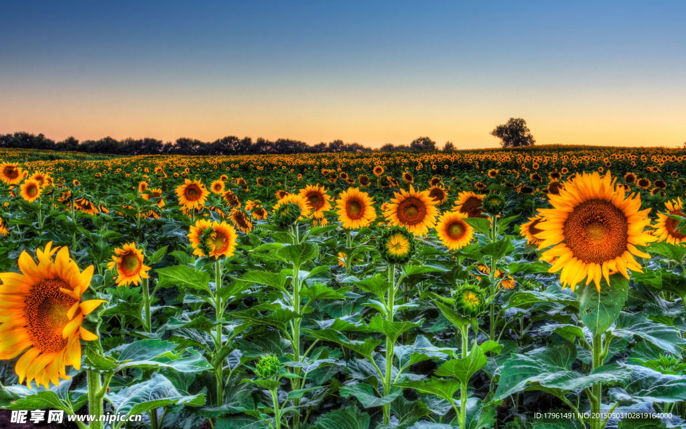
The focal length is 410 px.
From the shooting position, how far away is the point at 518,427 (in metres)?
1.66

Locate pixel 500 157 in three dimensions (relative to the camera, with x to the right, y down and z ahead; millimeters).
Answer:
(10112, -3628, 26016)

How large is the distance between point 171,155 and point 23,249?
4081 centimetres

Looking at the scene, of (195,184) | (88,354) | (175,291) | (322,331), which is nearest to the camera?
(88,354)

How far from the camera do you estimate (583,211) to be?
1.48 metres

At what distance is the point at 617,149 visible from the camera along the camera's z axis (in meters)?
45.8

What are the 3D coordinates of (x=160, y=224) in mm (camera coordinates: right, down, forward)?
(-2549, 145, 5668)

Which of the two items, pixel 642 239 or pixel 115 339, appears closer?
pixel 642 239

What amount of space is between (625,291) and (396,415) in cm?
127

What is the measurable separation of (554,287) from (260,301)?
6.70 ft

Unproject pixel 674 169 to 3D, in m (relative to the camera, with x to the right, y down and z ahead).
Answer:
(13.71, -1.84, 16.80)

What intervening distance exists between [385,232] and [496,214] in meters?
1.18

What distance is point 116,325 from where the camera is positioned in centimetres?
409

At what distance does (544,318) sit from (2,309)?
8.59 ft

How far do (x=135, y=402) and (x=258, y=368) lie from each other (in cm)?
45

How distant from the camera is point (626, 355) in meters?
2.41

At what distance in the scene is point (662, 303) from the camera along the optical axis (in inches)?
75.4

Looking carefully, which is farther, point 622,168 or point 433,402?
point 622,168

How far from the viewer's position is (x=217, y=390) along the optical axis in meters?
2.08

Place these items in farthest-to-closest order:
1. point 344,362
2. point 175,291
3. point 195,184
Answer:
point 195,184
point 175,291
point 344,362

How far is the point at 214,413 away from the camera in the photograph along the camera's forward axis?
5.92ft

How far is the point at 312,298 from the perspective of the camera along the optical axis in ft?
7.08

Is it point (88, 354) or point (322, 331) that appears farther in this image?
point (322, 331)
